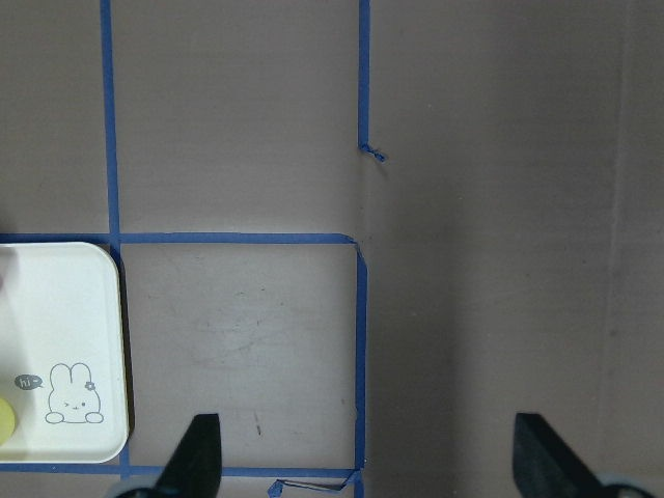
So how far away from us is point (x=85, y=316) in this picture? I need it in mm. Return JSON. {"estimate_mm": 477}
Camera-to-point (x=632, y=482) range? I need it in mm. Return JSON. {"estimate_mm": 487}
From this vantage point, how far off is point (x=614, y=473)? I need it in mm. Return JSON. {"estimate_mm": 487}
Based on this photo, what's the distance between point (x=58, y=386) and point (x=85, y=316)? I need it in mm. Return JSON. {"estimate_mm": 79}
distance from camera to point (x=275, y=167)? I need it in mm. Return JSON. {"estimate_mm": 459}
How far does point (x=405, y=344) lie from the point of view of this shot? I need it in mm. Return JSON. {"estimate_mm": 476}
